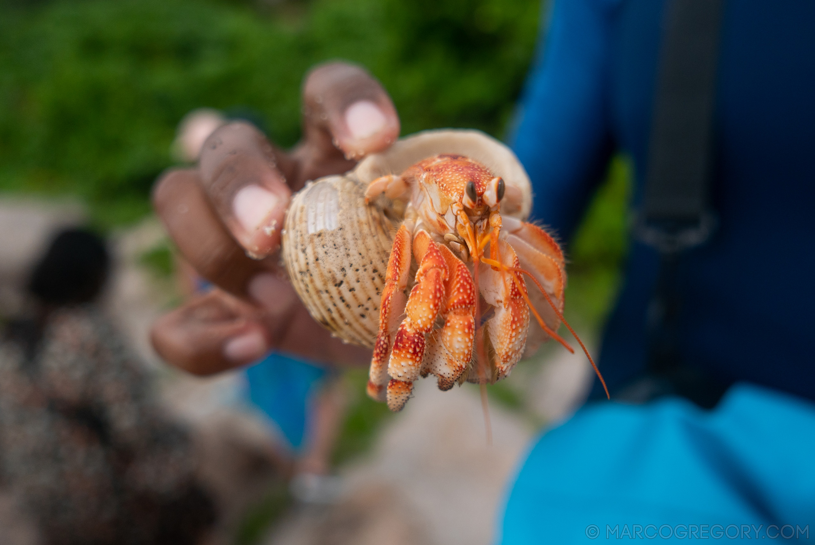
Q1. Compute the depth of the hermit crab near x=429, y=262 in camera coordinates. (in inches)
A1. 4.9 inches

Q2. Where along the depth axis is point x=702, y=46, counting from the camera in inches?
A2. 6.9 inches

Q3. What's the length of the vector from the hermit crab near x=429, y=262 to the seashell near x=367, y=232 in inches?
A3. 0.8 inches

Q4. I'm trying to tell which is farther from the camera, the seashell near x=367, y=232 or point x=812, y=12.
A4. point x=812, y=12

